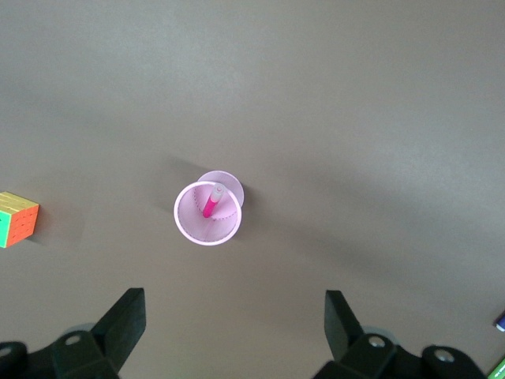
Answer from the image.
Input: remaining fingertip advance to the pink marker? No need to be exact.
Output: 23 cm
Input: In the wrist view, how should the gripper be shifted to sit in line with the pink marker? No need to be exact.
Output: 4 cm left, 4 cm up
